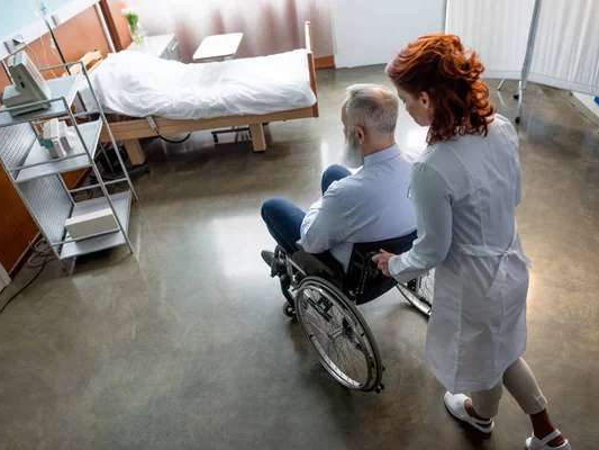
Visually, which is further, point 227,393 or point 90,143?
point 90,143

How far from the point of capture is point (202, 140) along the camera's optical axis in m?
3.91

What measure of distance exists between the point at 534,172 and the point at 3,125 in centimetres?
305

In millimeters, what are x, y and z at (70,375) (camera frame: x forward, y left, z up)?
(1980, 1028, -673)

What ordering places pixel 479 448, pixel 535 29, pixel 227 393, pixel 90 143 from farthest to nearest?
1. pixel 535 29
2. pixel 90 143
3. pixel 227 393
4. pixel 479 448

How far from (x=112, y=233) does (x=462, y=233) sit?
222cm

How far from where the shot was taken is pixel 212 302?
2.25 m

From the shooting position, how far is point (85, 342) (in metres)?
2.12

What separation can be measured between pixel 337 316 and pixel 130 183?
198 centimetres

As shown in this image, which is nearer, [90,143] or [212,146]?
[90,143]

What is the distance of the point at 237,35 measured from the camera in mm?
4486

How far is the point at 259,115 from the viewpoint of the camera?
3.31 metres

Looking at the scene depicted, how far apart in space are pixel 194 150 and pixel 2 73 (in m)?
1.42

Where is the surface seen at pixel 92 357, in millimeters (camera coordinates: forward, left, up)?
(2045, 959, -612)

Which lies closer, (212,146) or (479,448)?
(479,448)

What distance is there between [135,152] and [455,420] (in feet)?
9.74

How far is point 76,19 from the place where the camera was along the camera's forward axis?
3691 millimetres

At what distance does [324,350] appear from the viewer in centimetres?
184

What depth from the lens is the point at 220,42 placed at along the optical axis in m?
4.31

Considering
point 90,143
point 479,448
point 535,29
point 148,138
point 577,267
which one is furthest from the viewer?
point 148,138

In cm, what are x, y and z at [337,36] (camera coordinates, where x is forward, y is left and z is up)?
(489, -43, 211)

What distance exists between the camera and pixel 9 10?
272 centimetres

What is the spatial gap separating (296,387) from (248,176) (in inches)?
73.0
